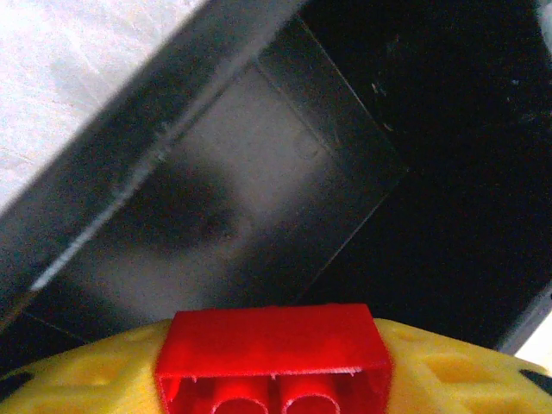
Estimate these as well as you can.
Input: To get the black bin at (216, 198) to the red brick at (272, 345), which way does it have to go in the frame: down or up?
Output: down
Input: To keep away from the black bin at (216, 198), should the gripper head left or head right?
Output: right
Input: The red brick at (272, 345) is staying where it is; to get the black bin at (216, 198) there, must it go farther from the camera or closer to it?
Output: closer
